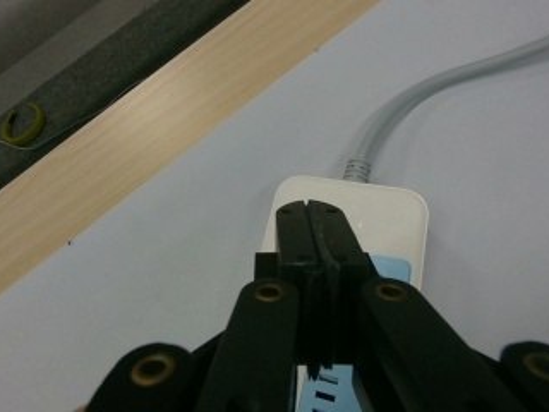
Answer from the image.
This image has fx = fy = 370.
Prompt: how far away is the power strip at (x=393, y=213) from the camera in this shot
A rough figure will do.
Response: roughly 7 inches

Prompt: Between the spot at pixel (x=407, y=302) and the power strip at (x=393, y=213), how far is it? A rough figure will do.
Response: roughly 4 inches

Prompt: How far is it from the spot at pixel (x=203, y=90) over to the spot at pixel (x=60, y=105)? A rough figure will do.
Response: roughly 48 inches

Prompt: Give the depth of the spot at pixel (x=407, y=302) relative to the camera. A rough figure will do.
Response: roughly 3 inches

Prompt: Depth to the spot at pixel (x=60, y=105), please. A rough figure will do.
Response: roughly 51 inches

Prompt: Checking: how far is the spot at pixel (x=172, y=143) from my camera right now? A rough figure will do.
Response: roughly 11 inches

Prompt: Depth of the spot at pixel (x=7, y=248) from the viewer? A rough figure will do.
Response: roughly 11 inches

